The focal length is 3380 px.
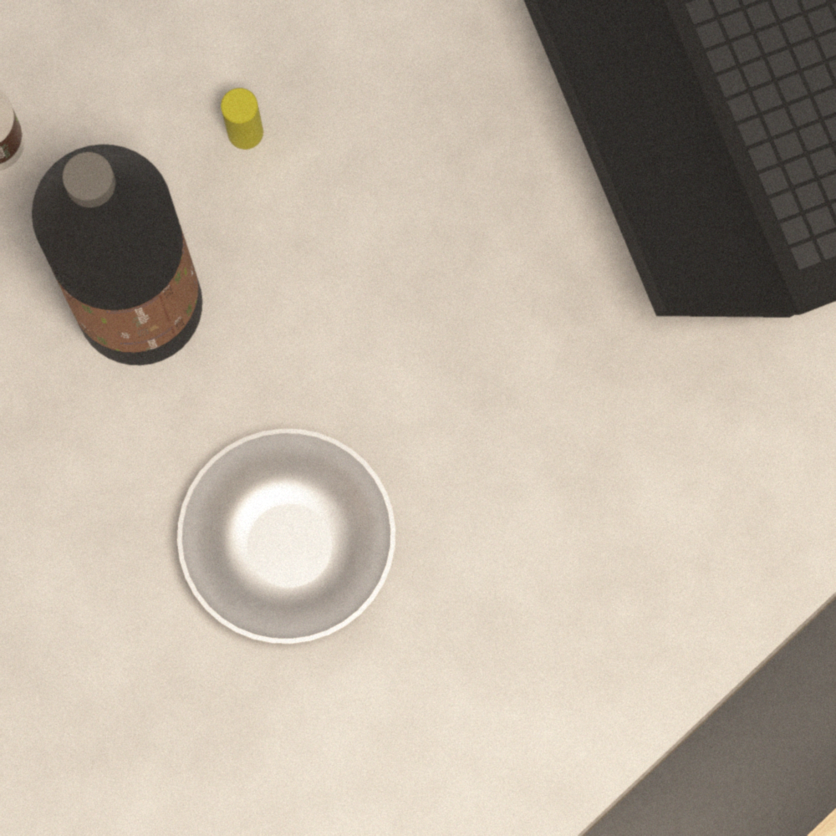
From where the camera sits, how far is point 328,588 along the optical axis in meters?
2.283

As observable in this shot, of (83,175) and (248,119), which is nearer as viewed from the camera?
(83,175)

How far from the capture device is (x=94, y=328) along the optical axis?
7.356ft

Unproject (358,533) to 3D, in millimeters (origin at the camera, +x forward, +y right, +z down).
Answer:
(2286, -40, 78)

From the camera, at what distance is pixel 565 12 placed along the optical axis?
2.220 metres

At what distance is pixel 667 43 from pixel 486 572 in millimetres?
387

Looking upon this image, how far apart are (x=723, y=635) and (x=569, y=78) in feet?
1.290

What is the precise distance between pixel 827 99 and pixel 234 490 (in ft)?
1.612

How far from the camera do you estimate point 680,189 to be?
7.357 feet

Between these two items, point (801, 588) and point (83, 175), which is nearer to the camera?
point (83, 175)

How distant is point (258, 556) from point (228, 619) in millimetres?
59

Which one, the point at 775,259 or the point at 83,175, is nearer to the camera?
the point at 83,175

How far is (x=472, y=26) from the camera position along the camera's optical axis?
2.372 metres

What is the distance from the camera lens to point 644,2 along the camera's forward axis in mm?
2330

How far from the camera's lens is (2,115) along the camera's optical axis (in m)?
2.286

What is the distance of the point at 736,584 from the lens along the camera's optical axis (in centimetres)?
228.4

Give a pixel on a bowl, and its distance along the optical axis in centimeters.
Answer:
[286,536], 229.2 centimeters

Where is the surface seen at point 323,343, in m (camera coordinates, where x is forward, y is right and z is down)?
(2.325, -0.065, -0.051)
